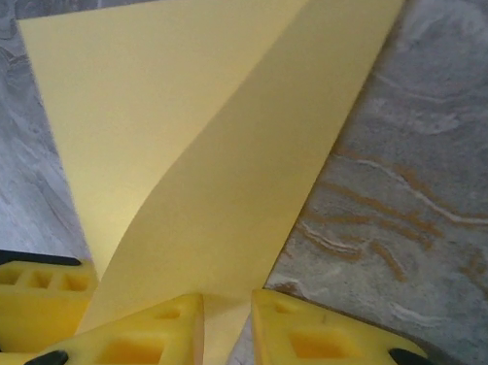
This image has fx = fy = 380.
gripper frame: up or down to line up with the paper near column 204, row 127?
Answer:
Up.
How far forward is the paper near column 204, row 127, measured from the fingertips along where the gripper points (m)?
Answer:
0.014 m.
